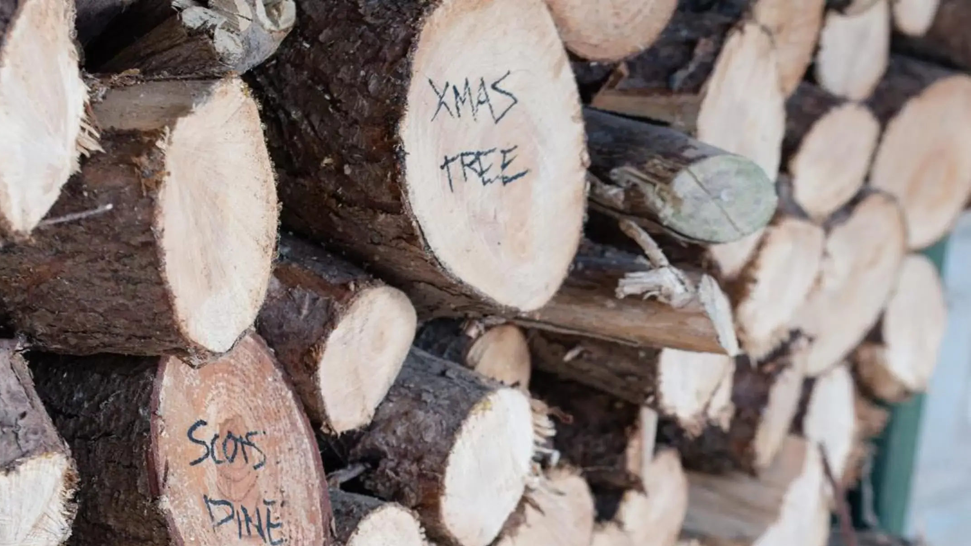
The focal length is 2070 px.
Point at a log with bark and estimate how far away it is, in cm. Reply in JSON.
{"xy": [147, 230], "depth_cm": 102.0}
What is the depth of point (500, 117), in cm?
119.4
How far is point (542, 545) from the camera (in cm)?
139.8
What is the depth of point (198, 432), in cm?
112.5
